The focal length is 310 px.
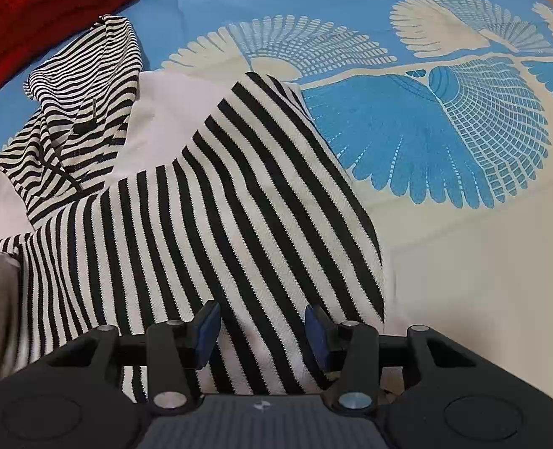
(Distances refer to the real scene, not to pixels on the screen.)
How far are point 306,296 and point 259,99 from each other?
133 mm

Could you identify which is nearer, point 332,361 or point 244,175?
point 332,361

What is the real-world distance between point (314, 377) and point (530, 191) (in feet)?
0.686

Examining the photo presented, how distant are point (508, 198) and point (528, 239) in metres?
0.034

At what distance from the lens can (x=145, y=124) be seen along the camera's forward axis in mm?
261

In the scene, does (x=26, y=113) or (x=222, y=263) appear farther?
(x=26, y=113)

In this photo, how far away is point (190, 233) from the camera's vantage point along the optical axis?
192 millimetres

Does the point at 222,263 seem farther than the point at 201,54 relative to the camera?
No

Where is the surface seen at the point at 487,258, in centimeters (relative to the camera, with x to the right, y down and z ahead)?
(13.7, 2.0, 17.0)

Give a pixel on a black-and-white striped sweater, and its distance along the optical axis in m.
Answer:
(199,214), 0.197 m

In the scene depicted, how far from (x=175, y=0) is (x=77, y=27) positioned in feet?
0.786

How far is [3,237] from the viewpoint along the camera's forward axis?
0.778ft

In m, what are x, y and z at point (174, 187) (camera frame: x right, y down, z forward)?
(-0.071, -0.026, 0.211)

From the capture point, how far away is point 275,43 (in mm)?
301

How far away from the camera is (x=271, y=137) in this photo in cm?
20.1

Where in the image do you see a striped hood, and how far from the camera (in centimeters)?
[81, 93], 32.5 centimeters

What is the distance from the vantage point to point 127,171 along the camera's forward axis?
0.239 metres

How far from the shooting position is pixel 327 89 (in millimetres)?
256

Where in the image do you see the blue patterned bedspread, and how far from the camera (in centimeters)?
(434, 130), 21.9 centimeters

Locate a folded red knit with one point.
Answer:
(27, 9)

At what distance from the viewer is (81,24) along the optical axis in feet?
1.502
